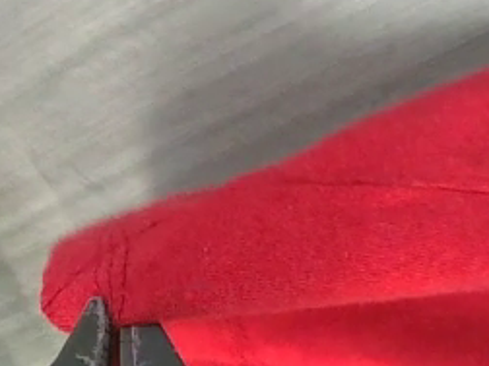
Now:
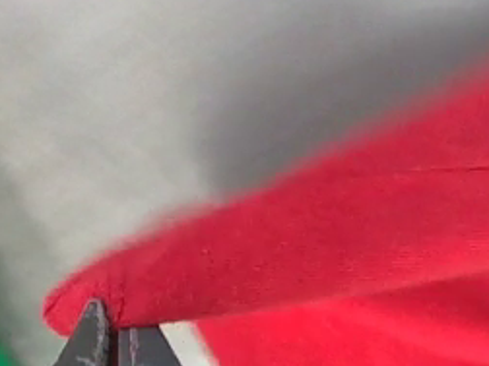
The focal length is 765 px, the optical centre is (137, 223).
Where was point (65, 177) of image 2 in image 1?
[24, 195]
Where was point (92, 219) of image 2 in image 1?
hidden
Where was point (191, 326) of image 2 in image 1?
out of view
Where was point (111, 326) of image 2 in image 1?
on the gripper
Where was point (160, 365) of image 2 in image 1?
on the gripper
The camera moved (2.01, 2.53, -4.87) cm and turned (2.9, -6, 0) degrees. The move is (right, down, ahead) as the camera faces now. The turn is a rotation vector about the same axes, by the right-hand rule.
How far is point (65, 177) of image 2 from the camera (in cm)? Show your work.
Same point in image 1: (24, 195)
Lens distortion: small
Without the rotation = (24, 195) rotated by (-2.9, 6, 0) degrees = (105, 234)
Disparity in y = 234 - 177 = 57 px
Pixels from centre = 234 - 223 = 11 px
Depth = (focal length * move down - pixels from centre * move ahead) / disparity = (765 * 2.53 - 11 * (-4.87)) / 57 = (1935.45 - (-53.57)) / 57 = 1989.02 / 57 = 34.9 cm
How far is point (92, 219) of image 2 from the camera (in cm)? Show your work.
Same point in image 1: hidden, so can't triangulate
Depth by eye ≈ 34.3 cm
